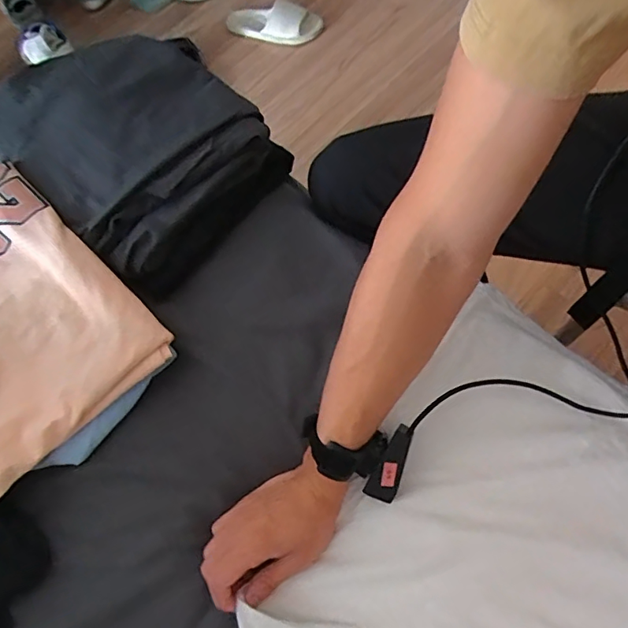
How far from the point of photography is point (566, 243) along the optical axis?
1.738 feet

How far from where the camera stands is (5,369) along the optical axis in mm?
501

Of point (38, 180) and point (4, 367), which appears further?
point (38, 180)

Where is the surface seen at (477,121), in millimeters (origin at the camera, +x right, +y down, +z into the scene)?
(93, -109, 278)

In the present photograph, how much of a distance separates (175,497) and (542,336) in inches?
16.81

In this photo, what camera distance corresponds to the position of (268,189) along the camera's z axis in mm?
612

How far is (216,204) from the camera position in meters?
0.56

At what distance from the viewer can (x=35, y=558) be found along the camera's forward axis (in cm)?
44.9

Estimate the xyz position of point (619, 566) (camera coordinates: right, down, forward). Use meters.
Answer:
(0.268, 0.222, 0.416)

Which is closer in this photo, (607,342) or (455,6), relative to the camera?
(607,342)

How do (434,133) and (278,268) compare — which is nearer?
(434,133)

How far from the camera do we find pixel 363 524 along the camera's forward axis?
45.4cm

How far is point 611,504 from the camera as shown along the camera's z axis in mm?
437

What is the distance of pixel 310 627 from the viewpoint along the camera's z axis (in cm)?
41.1

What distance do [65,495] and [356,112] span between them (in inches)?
41.95

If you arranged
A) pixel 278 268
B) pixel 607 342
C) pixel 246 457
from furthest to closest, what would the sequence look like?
pixel 607 342 > pixel 278 268 > pixel 246 457

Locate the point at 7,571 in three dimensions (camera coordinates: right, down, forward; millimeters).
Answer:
(-280, 236, 436)

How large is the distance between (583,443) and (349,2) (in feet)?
4.43

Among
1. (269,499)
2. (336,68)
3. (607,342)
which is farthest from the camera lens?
(336,68)

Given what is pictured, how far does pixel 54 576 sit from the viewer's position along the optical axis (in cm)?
44.8

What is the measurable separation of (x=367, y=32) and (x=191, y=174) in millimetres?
1004

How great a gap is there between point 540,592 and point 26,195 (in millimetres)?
669

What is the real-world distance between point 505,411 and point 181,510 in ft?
1.12
